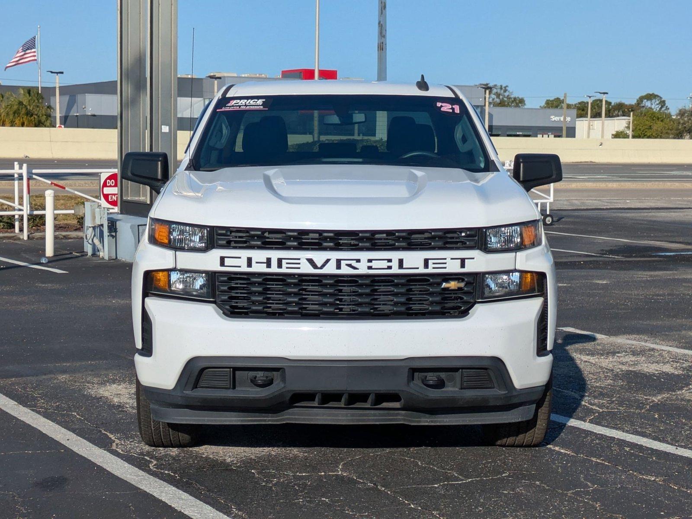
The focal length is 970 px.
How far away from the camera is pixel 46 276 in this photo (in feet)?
38.5

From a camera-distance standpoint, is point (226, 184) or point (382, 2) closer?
point (226, 184)

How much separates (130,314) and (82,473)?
4.59 m

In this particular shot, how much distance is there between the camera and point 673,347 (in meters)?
7.94

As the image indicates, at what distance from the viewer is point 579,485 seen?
455 centimetres

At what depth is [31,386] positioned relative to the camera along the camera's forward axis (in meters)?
6.36

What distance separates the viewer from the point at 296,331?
421cm

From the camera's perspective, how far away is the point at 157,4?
13.6 meters

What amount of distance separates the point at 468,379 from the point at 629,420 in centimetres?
181

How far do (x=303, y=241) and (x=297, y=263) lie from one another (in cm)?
10

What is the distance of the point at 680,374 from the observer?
695 centimetres

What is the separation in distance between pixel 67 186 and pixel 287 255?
25.0 meters

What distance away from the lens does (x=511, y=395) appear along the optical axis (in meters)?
4.41

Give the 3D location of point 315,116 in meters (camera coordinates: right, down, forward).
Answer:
(-0.19, -0.87, 5.90)

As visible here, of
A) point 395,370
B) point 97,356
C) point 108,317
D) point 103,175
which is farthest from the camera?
point 103,175

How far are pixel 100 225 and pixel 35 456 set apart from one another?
912cm

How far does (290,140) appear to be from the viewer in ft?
18.8

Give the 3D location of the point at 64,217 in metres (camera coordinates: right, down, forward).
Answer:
(-5.63, -0.83, 19.33)

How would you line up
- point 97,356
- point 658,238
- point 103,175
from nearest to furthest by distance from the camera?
point 97,356 → point 103,175 → point 658,238

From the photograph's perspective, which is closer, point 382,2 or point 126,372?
point 126,372

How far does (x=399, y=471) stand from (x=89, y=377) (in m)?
2.77

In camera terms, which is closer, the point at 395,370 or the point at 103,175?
the point at 395,370

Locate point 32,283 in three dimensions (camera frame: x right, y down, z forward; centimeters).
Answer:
(-362, 27, 1116)
